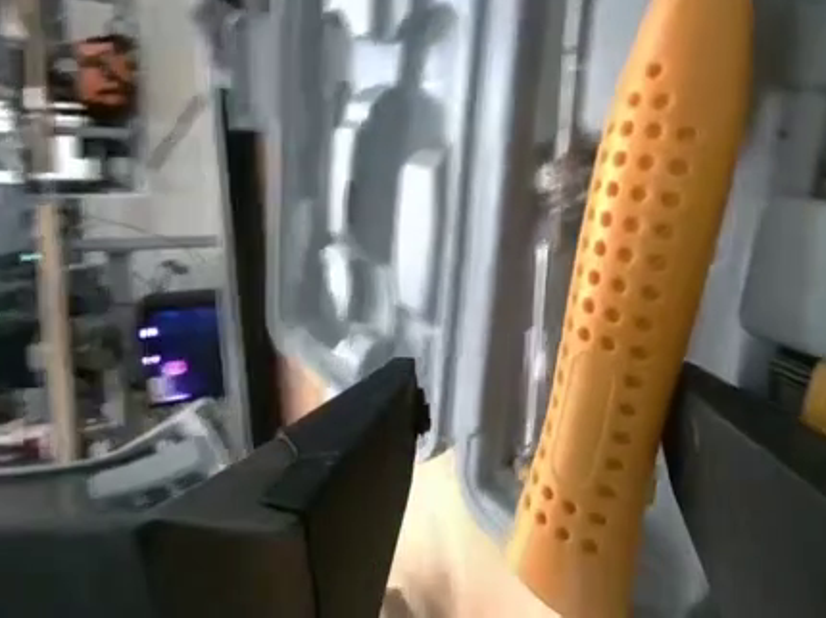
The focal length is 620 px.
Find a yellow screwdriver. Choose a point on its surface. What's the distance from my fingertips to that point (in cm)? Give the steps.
Where the fingertips would meet: at (547, 388), depth ≈ 11.0 cm
Yellow screwdriver: at (673, 137), depth ≈ 8.7 cm
Ahead = object depth − fingertip depth = 8.7 − 11.0 = -2.3 cm
Right of the fingertips ≈ 1.6 cm
Down from the fingertips ≈ -3.9 cm
Total distance = √(ahead² + right² + down²) = √((-2.3)² + 1.6² + (-3.9)²) = 4.8 cm
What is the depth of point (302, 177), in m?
0.219
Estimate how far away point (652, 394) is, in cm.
9.3
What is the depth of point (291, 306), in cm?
23.9
